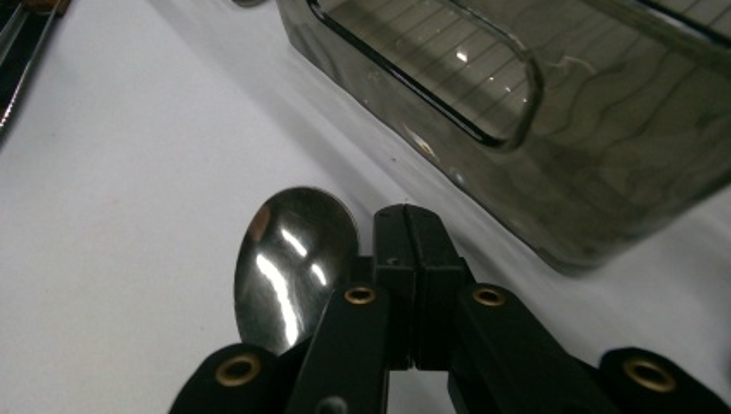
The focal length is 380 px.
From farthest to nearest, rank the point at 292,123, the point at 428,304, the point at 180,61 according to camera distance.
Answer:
the point at 180,61, the point at 292,123, the point at 428,304

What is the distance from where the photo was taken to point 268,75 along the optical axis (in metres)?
0.157

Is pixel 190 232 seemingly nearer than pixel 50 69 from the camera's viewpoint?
Yes

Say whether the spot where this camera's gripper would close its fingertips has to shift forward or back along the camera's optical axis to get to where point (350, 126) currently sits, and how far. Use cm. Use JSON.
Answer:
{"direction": "forward", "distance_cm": 2.8}

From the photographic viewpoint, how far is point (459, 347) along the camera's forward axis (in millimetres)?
65

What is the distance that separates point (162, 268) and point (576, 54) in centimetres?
12.8

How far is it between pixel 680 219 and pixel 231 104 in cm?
16.1

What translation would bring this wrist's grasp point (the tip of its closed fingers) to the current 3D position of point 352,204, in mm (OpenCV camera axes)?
(-13, -7, 14)

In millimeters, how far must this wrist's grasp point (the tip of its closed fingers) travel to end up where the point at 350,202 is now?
21

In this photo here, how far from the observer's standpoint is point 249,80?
157 millimetres

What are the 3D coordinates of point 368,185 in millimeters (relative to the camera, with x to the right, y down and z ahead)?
(1, -7, 129)

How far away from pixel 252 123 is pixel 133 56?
0.079 metres

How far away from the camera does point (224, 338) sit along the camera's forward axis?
0.112m

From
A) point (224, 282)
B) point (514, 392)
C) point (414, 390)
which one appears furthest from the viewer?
point (224, 282)

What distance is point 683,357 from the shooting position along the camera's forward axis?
0.096m

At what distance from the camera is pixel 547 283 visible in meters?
0.108

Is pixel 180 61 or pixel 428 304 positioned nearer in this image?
pixel 428 304

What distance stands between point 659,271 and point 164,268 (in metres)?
0.152

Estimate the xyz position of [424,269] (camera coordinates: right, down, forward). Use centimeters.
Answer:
(1.1, 1.2, 7.0)

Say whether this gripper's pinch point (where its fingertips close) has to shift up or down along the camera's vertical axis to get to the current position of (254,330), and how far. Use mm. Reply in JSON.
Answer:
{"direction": "down", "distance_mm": 22}

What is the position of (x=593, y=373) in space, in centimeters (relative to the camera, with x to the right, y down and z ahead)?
(3.3, 2.4, 5.3)

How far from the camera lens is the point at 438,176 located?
12.7cm

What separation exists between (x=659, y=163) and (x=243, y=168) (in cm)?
12.1

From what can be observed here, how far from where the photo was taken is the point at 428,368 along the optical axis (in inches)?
2.88

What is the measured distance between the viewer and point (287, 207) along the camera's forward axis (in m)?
0.090

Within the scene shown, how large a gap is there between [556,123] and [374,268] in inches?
1.81
